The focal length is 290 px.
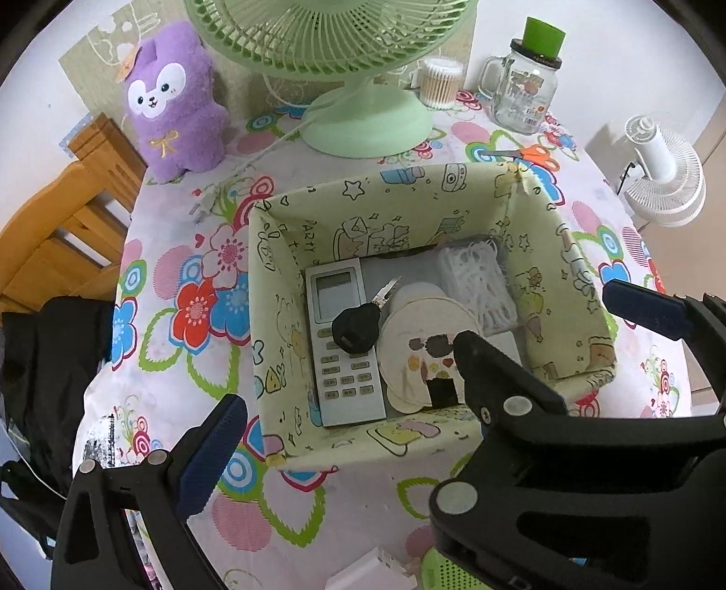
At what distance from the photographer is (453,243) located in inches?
8.95

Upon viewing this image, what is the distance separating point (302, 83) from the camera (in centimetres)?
33.8

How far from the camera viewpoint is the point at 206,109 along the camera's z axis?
260 mm

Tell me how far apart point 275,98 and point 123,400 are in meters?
0.446

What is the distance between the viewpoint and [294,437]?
0.129 meters

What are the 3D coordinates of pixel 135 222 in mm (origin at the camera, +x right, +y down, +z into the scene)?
(-313, -108, 298)

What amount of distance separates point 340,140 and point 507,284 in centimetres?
24.2

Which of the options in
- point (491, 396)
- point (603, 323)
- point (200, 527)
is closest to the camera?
point (491, 396)

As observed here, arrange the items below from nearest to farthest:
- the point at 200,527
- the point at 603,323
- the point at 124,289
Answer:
1. the point at 603,323
2. the point at 200,527
3. the point at 124,289

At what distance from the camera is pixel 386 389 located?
190mm

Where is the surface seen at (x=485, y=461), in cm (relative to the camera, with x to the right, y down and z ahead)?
(2.6, 3.5, 5.0)

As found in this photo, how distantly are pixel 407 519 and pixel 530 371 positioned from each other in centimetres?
15.2

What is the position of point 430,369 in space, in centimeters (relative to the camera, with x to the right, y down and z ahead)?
(4.4, 4.8, 17.8)

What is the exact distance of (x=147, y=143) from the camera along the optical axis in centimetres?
25.0

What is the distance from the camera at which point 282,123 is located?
34.6 centimetres

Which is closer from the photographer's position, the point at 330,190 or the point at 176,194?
the point at 330,190

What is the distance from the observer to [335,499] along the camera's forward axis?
0.585 ft

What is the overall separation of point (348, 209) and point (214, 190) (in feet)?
0.682

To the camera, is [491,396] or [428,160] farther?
[428,160]

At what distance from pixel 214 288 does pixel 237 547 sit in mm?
244

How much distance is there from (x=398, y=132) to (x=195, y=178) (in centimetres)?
26.8

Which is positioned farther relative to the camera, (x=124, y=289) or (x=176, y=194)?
(x=176, y=194)

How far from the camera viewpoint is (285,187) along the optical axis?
0.294 m
